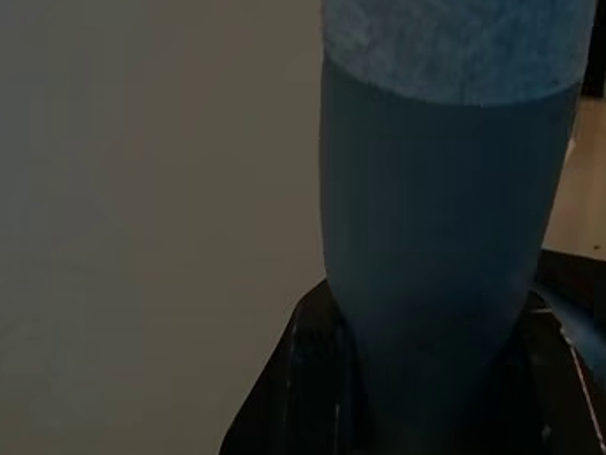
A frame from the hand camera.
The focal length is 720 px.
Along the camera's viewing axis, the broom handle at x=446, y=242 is 0.067 m out.
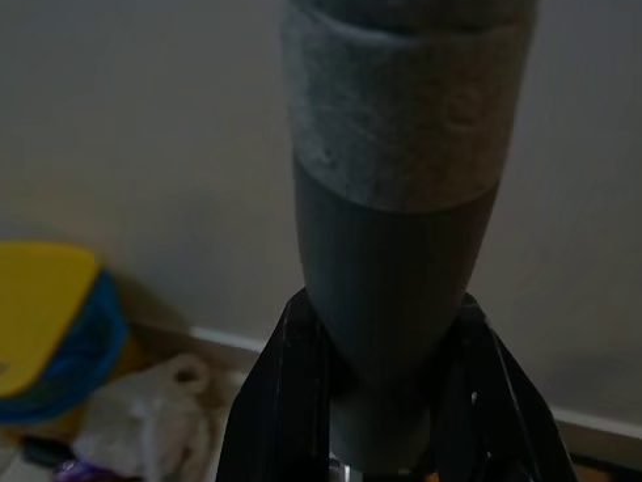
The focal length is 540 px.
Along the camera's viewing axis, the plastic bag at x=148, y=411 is 0.786 m out.
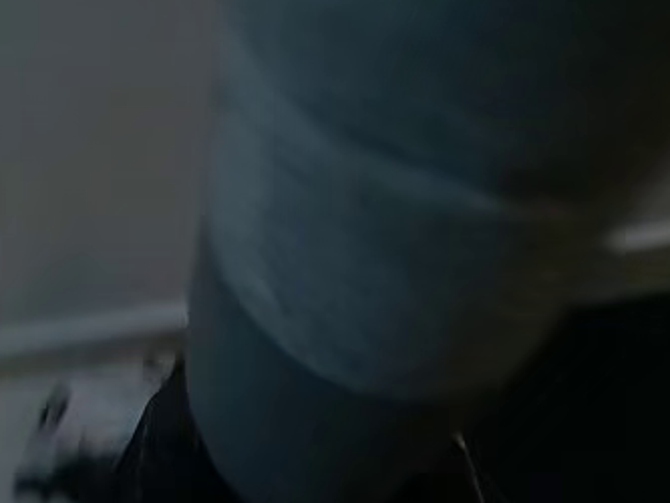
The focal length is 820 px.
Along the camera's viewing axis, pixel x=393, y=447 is 0.071 m out.
